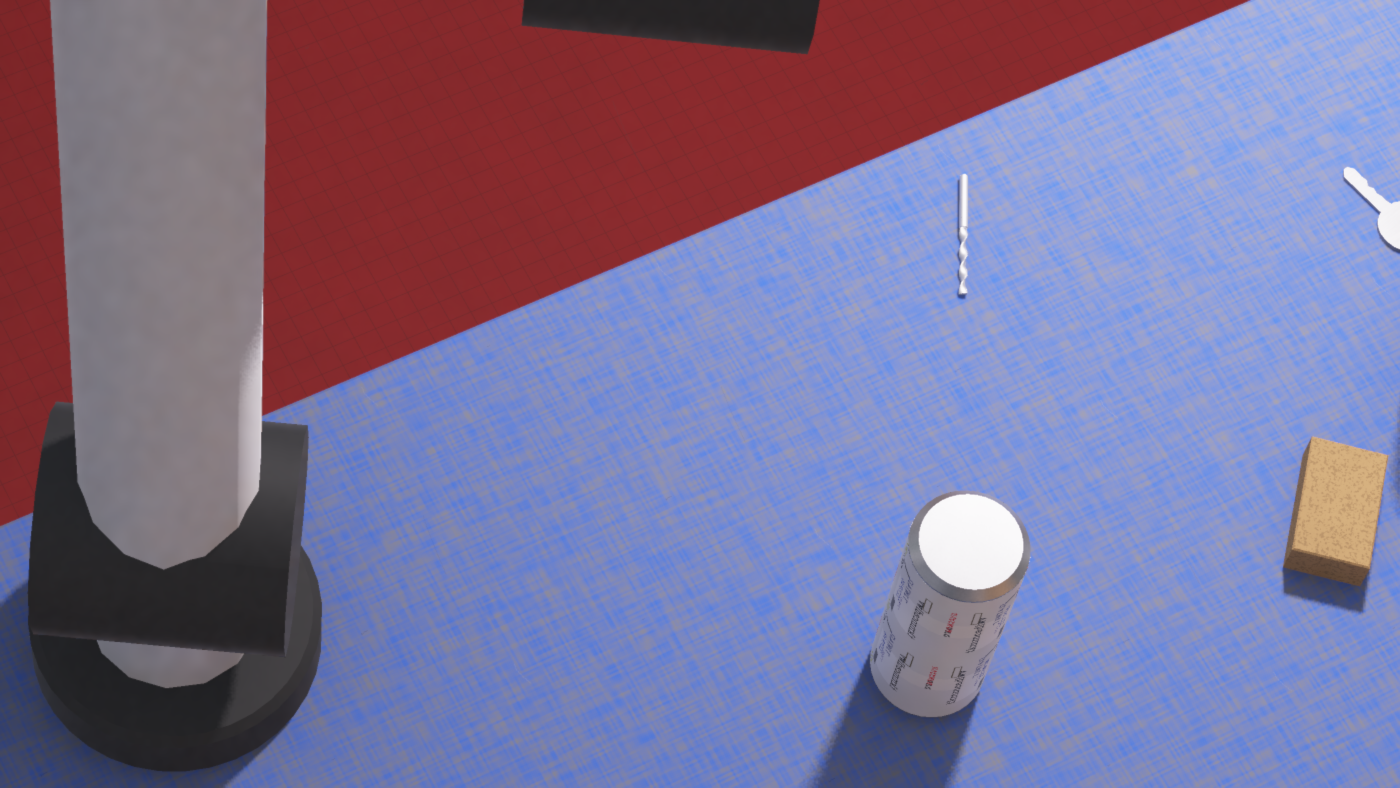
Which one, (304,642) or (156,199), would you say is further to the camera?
(304,642)

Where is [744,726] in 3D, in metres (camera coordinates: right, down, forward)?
(0.020, 0.150, 1.795)

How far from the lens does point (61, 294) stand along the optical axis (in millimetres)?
2684

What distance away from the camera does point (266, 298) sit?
269.7 cm

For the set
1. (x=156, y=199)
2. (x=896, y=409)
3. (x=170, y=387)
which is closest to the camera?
(x=156, y=199)

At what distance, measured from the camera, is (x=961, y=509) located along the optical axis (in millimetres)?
1706

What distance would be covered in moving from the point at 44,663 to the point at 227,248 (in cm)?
34.0

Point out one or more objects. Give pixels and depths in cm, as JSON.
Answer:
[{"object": "can", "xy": [949, 603], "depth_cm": 169.5}]

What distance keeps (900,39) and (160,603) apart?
1.30 metres

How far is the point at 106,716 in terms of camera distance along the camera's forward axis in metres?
1.73

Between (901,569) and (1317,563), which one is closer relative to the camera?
(901,569)

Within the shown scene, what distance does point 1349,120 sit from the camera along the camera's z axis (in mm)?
1979

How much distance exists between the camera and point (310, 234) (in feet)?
8.94

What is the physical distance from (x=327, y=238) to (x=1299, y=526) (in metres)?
1.04

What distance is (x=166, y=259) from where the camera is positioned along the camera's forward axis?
4.788 ft

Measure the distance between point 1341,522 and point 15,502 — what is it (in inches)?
42.01

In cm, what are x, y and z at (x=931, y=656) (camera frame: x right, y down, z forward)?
(10.2, 11.5, 174.4)

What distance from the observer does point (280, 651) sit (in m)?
1.68
